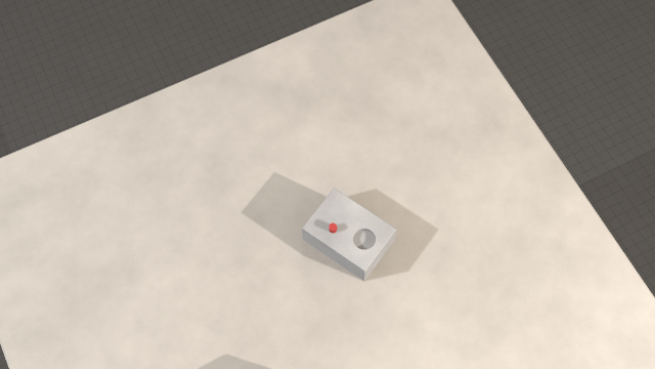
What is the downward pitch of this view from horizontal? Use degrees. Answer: 65°
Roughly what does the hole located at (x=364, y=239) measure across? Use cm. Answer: 2 cm
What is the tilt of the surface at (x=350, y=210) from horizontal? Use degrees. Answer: 0°
